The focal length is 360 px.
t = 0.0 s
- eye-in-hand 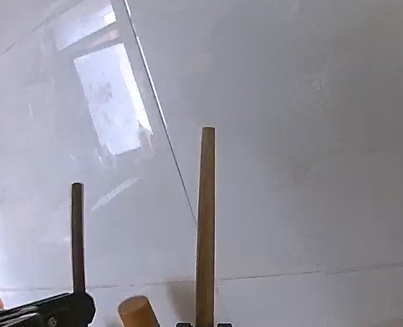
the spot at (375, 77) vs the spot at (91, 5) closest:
spot at (375, 77)
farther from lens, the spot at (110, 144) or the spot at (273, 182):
spot at (110, 144)
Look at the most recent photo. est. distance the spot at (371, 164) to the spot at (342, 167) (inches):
0.9
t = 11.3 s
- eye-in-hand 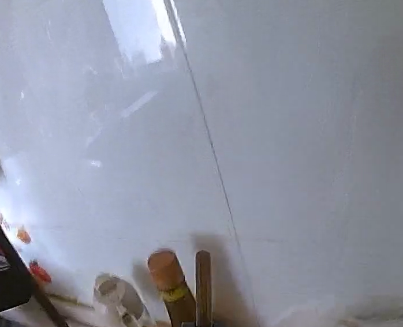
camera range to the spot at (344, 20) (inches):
8.8
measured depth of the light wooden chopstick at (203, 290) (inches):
4.8
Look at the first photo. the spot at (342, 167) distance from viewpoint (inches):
10.2
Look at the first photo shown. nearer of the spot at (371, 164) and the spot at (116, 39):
spot at (371, 164)
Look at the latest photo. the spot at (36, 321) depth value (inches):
25.7
